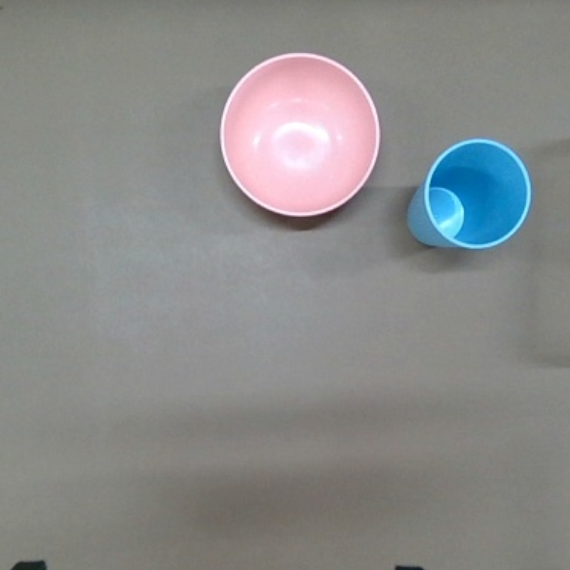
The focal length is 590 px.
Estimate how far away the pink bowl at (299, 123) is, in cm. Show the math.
Physical size ≈ 13.7 cm
Opposite edges: (243, 77), (357, 191)
Size in pixels = √((357 − 243)² + (191 − 77)²) = 161 px
Distance = focal length × physical size ÷ size in pixels = 590 × 13.7 ÷ 161 = 50.2 cm
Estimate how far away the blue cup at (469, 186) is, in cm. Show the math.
Physical size ≈ 9.2 cm
Opposite edges: (469, 140), (469, 247)
Size in pixels = 247 − 140 = 107 px
Distance = focal length × physical size ÷ size in pixels = 590 × 9.2 ÷ 107 = 50.7 cm
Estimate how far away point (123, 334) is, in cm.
55.9
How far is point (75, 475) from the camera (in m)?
0.568
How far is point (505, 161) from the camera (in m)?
0.459
